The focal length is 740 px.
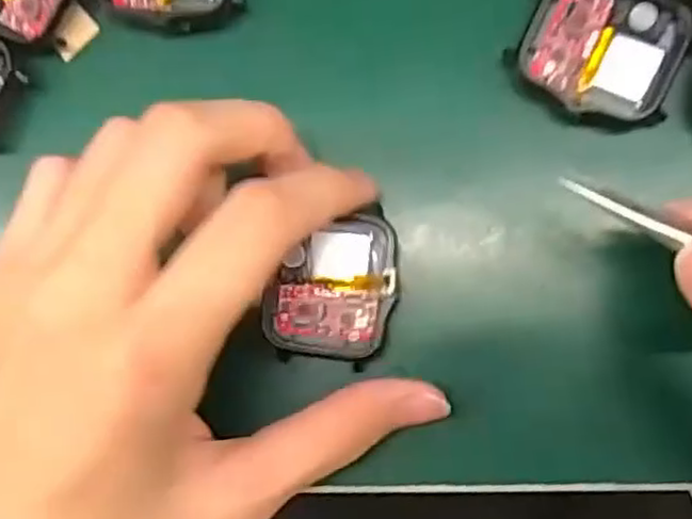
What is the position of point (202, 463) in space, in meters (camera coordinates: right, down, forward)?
(-0.038, 0.053, 0.191)

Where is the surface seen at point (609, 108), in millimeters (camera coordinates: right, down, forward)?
(76, -43, 217)

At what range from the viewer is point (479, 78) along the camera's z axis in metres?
0.24

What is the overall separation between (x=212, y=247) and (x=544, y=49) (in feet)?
0.38

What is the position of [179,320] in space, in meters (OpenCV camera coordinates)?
(-0.039, 0.014, 0.172)

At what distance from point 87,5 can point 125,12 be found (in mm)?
18

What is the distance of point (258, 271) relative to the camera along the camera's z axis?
182mm

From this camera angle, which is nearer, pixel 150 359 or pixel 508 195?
pixel 150 359

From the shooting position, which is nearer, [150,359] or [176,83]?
[150,359]

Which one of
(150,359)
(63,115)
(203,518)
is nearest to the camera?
(150,359)

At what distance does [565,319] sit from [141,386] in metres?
0.13

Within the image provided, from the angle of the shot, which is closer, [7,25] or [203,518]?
[203,518]

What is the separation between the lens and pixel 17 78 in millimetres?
237

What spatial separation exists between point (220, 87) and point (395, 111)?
5.7 cm

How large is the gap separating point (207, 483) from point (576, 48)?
16.1 cm

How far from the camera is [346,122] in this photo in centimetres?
24.5

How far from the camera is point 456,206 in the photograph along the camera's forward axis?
227mm

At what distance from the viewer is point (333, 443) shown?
0.657 ft

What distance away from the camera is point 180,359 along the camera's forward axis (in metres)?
0.17

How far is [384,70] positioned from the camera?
245mm

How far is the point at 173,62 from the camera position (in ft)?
0.79

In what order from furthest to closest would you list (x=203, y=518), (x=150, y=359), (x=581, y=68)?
(x=581, y=68) > (x=203, y=518) > (x=150, y=359)
